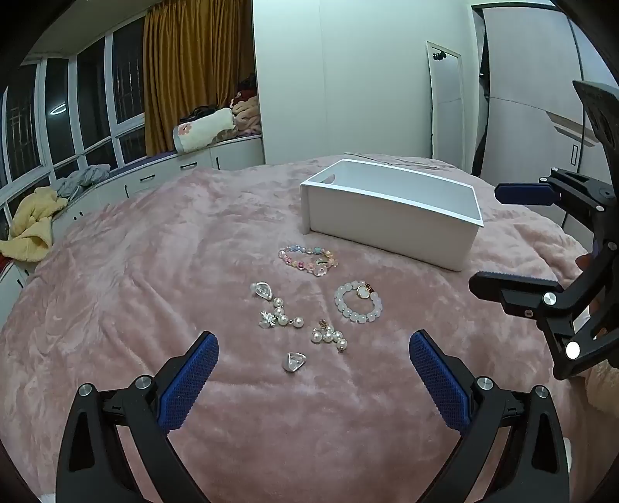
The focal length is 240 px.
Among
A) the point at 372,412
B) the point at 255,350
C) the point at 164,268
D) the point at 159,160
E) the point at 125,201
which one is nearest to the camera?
the point at 372,412

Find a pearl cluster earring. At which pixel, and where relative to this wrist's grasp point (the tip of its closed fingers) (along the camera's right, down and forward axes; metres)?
(329, 335), offset (0.019, 0.038, 0.116)

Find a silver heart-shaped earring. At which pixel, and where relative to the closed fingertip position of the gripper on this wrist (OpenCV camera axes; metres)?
(293, 361), offset (-0.017, 0.055, 0.082)

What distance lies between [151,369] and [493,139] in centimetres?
230.3

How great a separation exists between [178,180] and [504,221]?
88.6 centimetres

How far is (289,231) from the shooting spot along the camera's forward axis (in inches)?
16.69

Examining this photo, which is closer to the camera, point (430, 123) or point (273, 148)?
point (273, 148)

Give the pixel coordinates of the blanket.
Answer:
(155, 251)

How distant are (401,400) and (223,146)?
5.567ft

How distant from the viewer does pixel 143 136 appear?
161.4 centimetres

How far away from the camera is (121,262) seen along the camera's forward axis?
308mm

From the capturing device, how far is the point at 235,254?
346 mm

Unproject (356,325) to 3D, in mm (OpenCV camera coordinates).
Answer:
(50, 67, 262)

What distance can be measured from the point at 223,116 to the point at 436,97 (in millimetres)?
1520

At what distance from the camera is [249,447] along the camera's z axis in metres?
0.148

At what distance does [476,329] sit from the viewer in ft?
0.792

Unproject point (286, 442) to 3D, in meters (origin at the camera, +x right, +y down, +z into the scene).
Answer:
(-0.021, 0.143, 0.154)

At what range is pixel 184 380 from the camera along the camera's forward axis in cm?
7.1

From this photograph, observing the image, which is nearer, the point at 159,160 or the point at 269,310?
the point at 269,310

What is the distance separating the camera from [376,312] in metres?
0.275

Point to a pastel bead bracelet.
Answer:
[308,259]

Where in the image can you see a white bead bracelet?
(358, 301)
